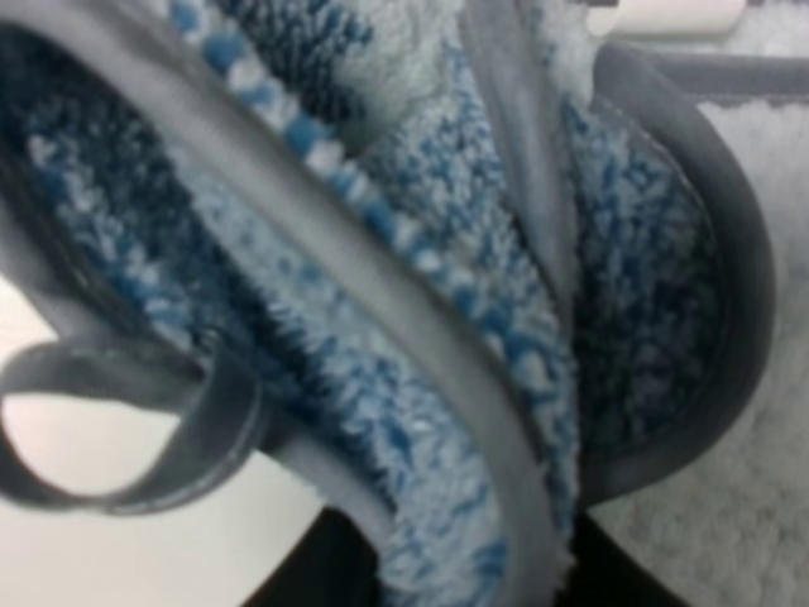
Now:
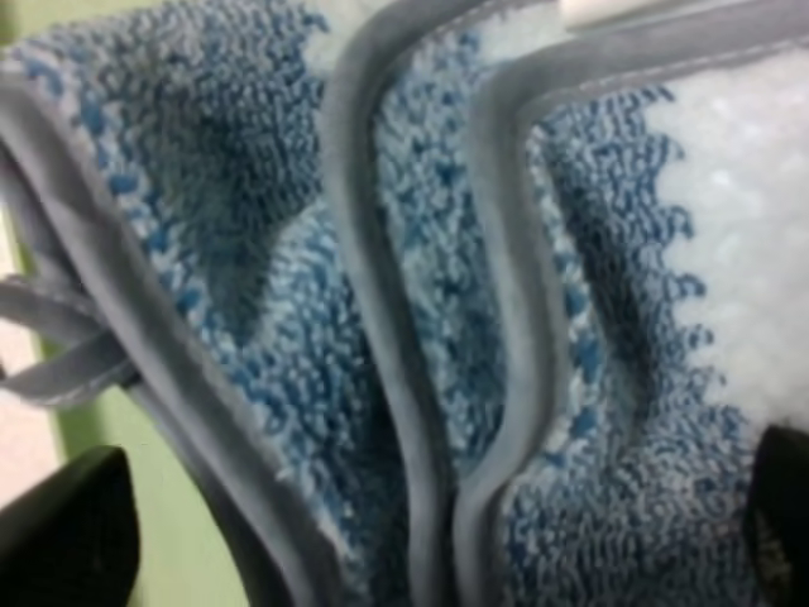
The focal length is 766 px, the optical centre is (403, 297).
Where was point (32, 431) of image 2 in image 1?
out of view
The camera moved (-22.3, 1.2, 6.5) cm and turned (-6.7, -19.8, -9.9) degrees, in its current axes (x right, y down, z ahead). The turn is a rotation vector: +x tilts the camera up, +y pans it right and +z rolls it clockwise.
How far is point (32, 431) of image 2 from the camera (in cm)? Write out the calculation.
In image 1: out of view, so can't triangulate
Depth ≈ 24.3 cm
